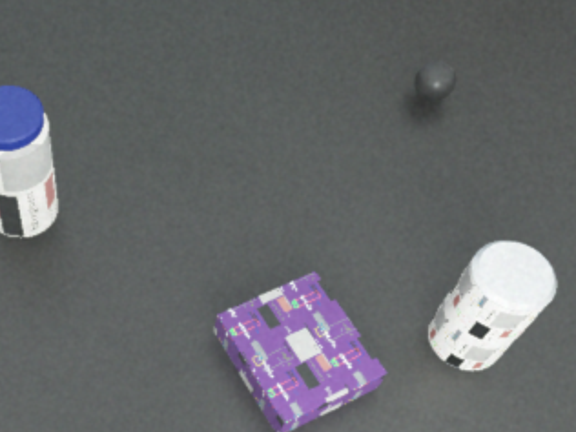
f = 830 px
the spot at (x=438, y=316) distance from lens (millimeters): 784
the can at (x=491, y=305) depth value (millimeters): 705
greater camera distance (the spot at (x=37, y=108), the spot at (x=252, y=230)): spot at (x=252, y=230)
